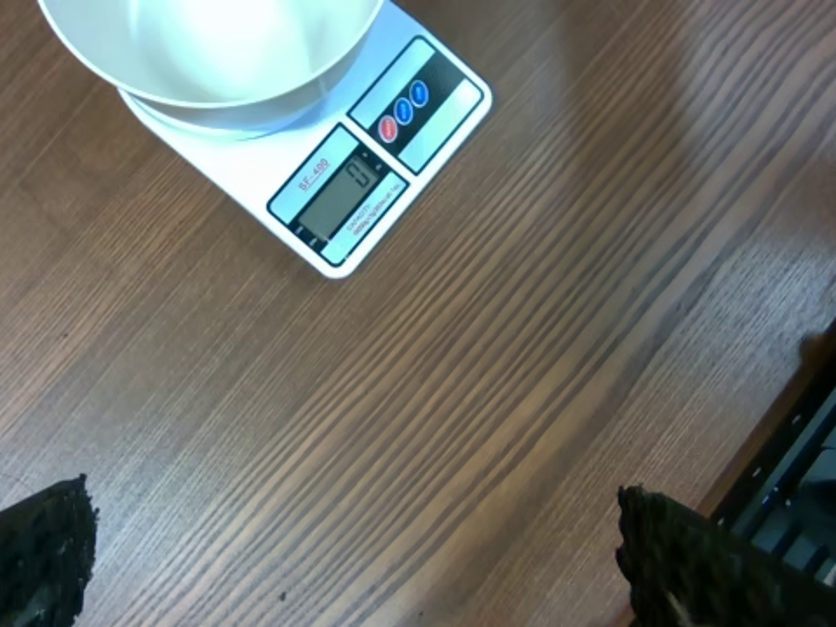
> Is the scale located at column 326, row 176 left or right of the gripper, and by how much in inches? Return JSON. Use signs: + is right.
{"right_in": -1.0}
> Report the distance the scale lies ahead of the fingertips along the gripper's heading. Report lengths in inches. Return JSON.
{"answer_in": 10.1}
